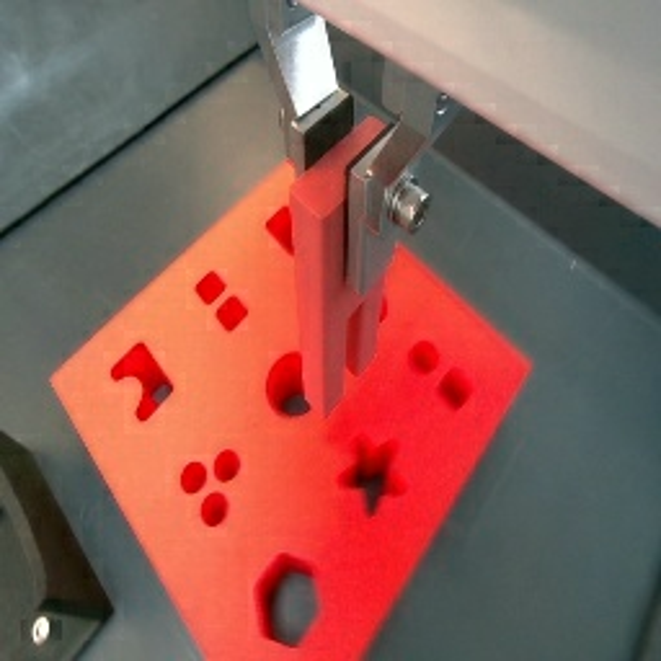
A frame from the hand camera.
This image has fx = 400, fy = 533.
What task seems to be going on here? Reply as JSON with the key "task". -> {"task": "inserting a red pronged peg into a matching hole in a red board"}
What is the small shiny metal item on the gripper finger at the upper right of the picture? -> It is a metal screw or bolt.
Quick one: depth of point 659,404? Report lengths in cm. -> Approx. 30.8 centimeters
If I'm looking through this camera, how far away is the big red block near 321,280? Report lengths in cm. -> Approx. 13.3 centimeters
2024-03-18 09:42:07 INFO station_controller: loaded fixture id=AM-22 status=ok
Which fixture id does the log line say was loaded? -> The log line says fixture AM-22 was loaded.
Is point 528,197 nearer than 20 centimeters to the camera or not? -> No
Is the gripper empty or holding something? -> The gripper is holding something between its fingers.
